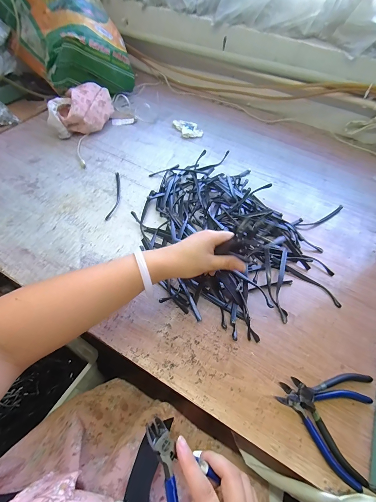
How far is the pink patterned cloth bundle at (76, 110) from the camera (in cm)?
66.2
